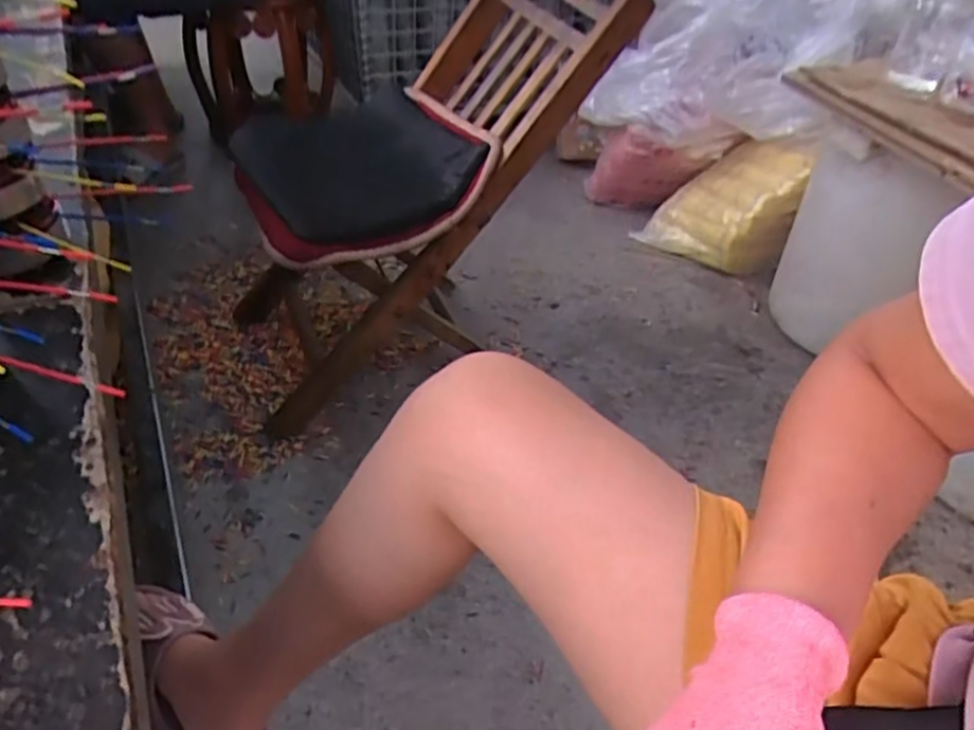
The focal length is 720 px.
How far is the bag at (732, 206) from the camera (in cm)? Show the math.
Edges: (629, 234), (788, 233)
Real size ≈ 33.9 cm
Apparent size = √((788 - 629)² + (234 - 233)²) = 159 px
Distance = focal length × real size / apparent size = 720 × 33.9 / 159 = 153.5 cm
